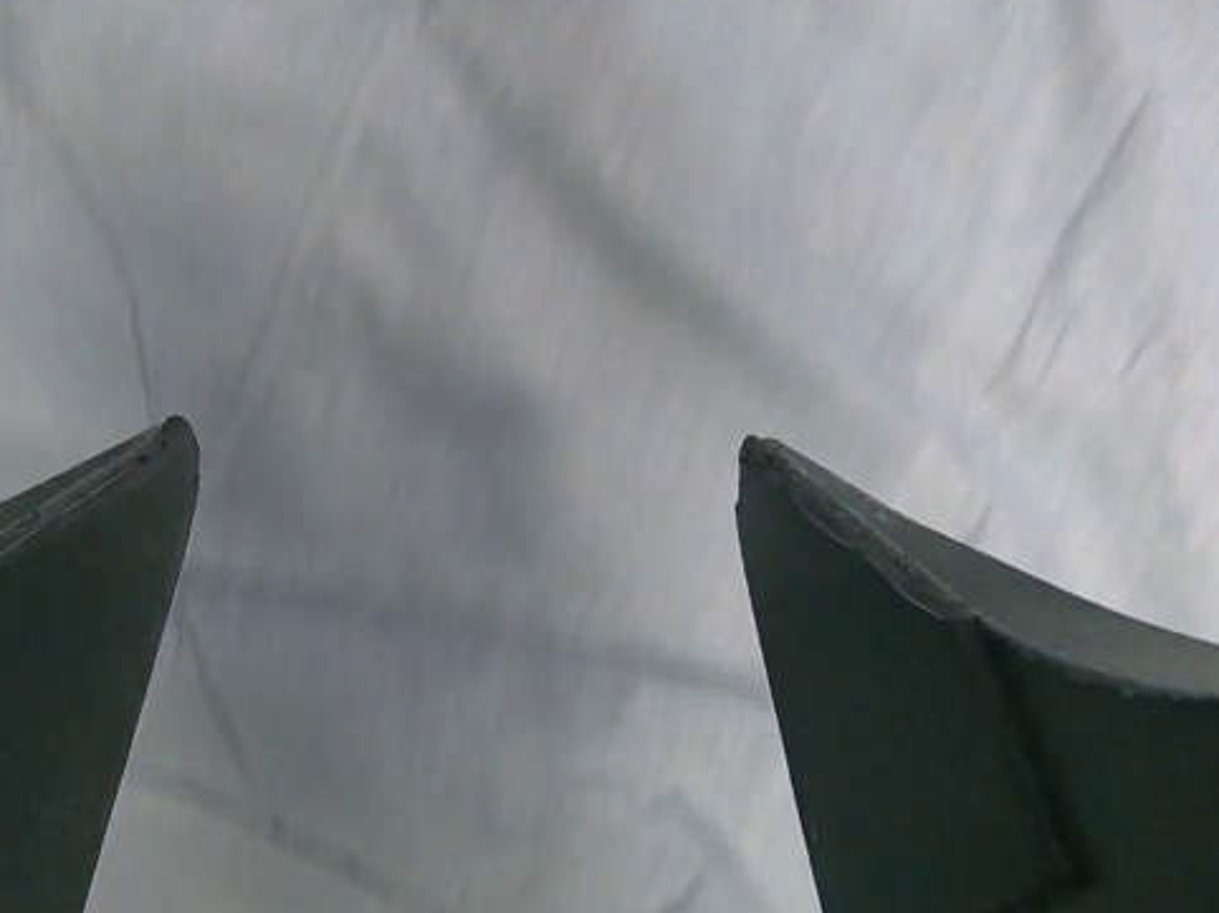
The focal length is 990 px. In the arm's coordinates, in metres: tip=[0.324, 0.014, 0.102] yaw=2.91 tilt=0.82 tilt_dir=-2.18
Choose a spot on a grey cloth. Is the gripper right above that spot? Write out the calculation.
Grey cloth: pixel (496, 120)
Going straight down, the gripper lands at: (343, 364)
Offset right in the picture ≈ 0.038 m
Offset up in the picture ≈ 0.057 m
Picture right, in the arm's axes = (cos(yaw), sin(yaw)) = (cos(2.91), sin(2.91)) = (-0.973, 0.230)
Picture up, in the arm's axes = (-sin(yaw), cos(yaw)) = (-0.230, -0.973)
Move = offset right · picture right + offset up · picture up = 0.038 · (-0.973, 0.230) + 0.057 · (-0.230, -0.973) = (-0.050, -0.047) m
Goal = tip + move = (0.324, 0.014) + (-0.050, -0.047) = (0.274, -0.033) m
Length of the move = √((-0.050)² + (-0.047)²) = 0.069 m
Lined up (within 0.02 m)? 0.069 ≥ 0.02, so no
